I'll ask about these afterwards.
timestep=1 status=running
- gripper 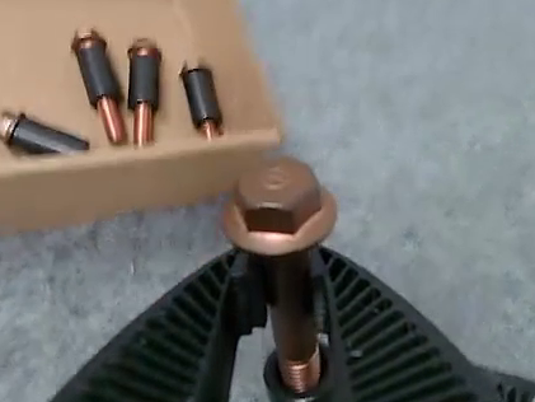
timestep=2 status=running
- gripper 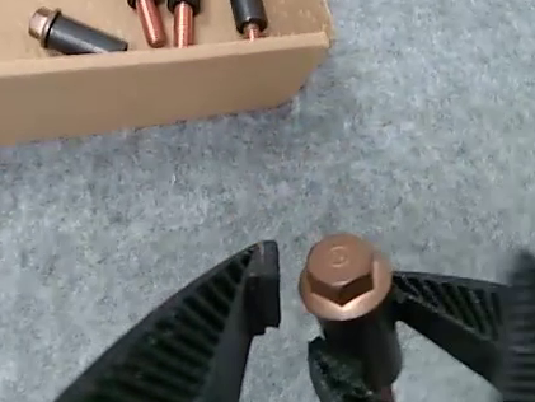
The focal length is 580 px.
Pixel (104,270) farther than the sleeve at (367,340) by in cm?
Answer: Approximately 14.0 cm.
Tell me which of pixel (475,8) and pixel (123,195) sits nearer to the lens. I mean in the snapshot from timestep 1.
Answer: Pixel (123,195), I think.
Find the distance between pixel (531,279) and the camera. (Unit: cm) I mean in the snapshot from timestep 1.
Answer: The depth is 39.6 cm.
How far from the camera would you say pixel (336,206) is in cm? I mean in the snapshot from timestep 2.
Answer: Roughly 32.1 cm.
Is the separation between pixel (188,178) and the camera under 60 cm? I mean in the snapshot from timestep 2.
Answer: Yes
